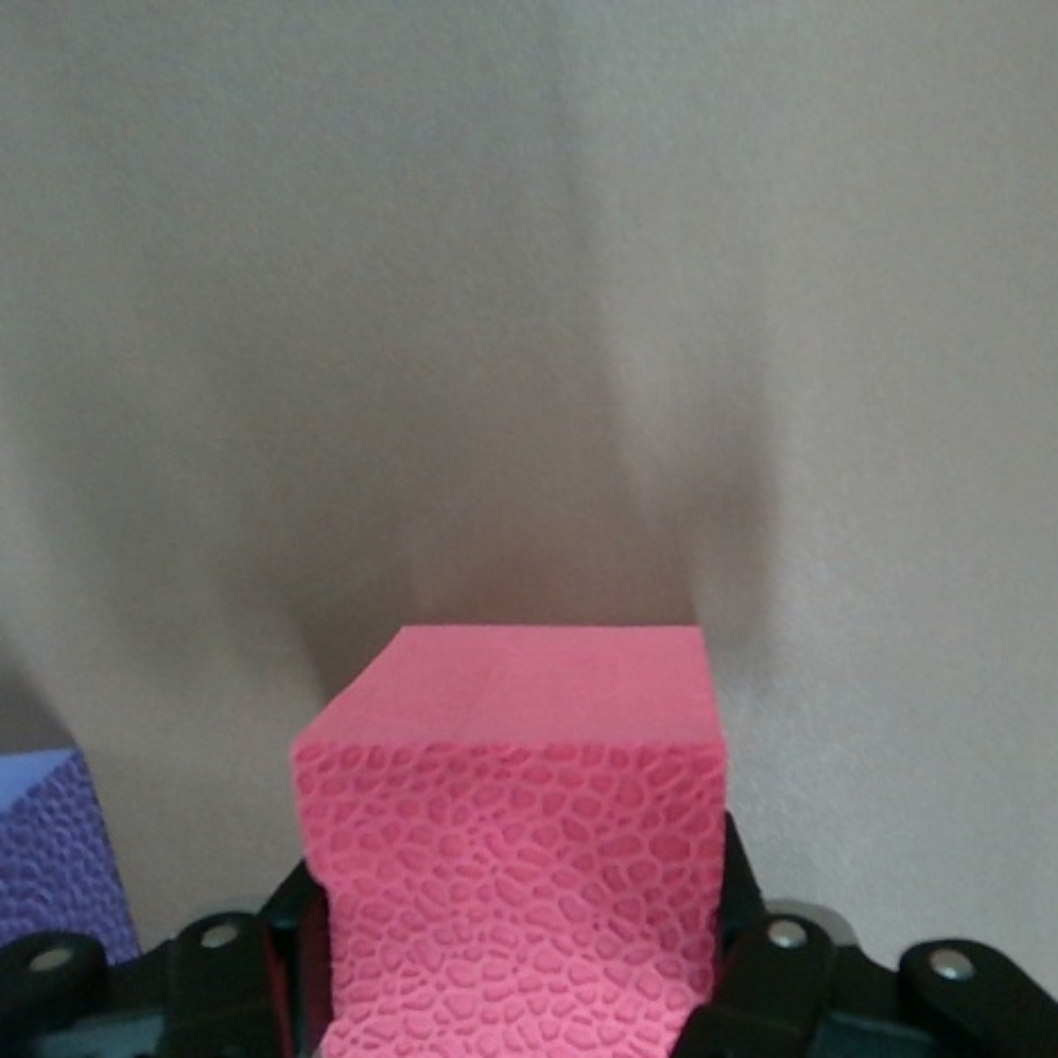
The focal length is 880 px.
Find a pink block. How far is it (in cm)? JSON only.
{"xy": [514, 785], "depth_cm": 12.3}
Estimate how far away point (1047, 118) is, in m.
0.154
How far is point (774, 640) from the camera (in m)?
0.178
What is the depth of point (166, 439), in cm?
16.7
